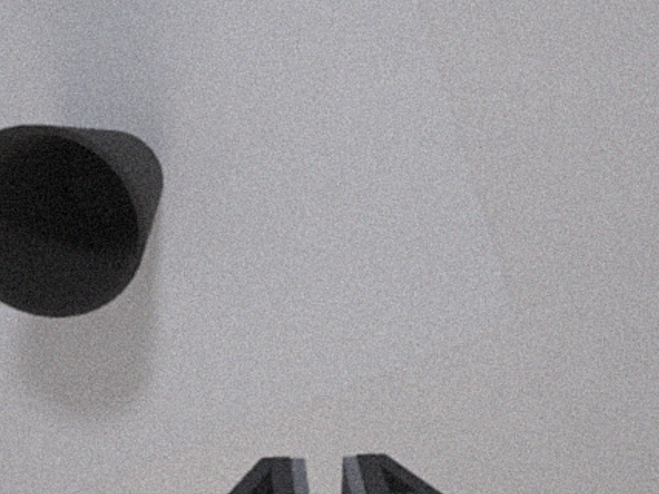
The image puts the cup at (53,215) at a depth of 278 mm.
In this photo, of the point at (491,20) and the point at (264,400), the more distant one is the point at (264,400).
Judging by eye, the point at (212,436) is 369 mm from the camera.
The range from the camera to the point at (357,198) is 331 mm.
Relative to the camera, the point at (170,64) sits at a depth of 296 mm.
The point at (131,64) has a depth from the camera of 294 mm.
